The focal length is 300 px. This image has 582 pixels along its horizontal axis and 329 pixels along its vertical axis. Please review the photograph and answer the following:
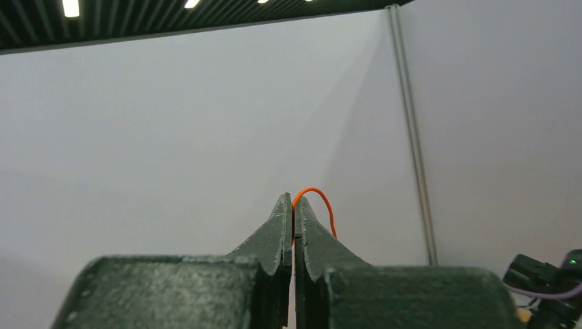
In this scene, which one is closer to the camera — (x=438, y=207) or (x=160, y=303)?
(x=160, y=303)

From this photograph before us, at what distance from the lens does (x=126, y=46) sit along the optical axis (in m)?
0.55

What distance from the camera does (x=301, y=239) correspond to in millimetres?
92

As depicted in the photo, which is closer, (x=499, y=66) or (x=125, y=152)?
(x=125, y=152)

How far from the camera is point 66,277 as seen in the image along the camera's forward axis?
1.672 ft

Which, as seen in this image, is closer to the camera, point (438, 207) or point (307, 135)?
point (307, 135)

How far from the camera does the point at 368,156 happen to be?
923 mm

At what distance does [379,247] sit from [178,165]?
68.9 centimetres

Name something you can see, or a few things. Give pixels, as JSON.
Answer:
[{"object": "long thin orange wire", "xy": [313, 190]}]

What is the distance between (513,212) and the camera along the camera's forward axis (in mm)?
858

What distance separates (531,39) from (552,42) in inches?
1.60

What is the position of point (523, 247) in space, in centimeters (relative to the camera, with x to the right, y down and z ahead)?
(67.3, 23.9, 87.0)

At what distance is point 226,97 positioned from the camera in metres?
0.66

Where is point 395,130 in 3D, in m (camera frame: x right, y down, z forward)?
(0.332, -0.123, 0.992)

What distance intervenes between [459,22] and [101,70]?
868 millimetres

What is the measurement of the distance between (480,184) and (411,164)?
0.22 m

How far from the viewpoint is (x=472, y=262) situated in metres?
1.01

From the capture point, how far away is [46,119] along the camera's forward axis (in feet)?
1.61
